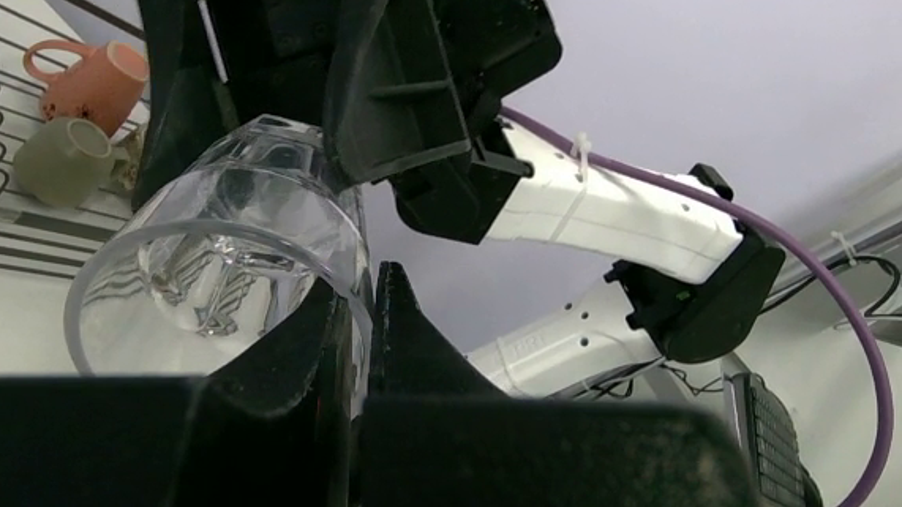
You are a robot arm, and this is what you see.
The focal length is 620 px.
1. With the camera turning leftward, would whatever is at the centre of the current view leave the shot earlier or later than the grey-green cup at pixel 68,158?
earlier
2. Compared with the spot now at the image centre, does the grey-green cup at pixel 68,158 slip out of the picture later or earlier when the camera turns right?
earlier
